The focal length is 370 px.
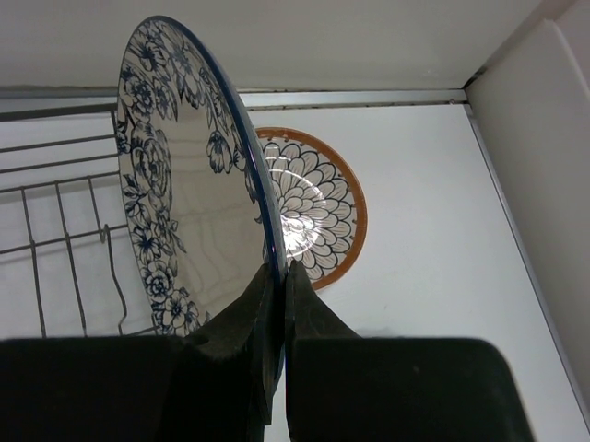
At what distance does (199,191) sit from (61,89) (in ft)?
1.116

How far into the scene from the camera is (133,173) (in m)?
0.258

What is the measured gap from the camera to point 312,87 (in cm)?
53.9

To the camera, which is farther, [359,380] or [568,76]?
[568,76]

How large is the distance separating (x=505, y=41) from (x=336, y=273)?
0.462 metres

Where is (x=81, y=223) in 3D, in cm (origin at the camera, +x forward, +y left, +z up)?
(37.7, 22.4, 0.0)

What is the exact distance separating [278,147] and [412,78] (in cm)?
28.5

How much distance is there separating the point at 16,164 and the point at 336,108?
39.6 cm

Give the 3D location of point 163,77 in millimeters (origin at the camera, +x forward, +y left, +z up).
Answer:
(190, 70, 77)

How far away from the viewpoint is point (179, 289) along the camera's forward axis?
0.814 feet

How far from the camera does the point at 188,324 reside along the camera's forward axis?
0.799 ft

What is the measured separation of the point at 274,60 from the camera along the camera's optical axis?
1.543ft

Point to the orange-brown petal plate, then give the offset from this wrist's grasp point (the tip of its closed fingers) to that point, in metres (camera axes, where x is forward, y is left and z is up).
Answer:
(318,207), offset (0.311, -0.033, 0.039)

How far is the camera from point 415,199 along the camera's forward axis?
518mm

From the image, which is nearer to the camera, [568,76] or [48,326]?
[48,326]

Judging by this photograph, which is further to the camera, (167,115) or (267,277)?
(167,115)

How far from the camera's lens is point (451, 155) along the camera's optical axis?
56.6 cm

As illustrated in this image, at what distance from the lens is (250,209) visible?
158mm
